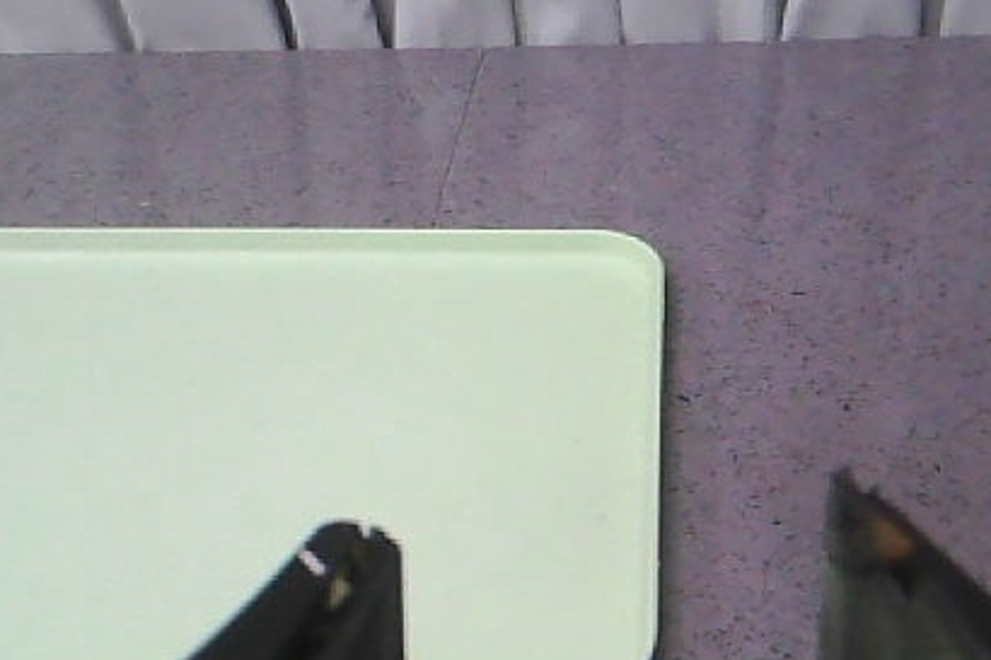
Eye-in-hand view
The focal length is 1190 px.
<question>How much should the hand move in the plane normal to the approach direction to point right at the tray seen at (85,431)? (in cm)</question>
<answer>left: 19.8 / down: 15.1</answer>
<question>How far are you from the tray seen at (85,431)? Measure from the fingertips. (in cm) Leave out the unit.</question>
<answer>40.2</answer>
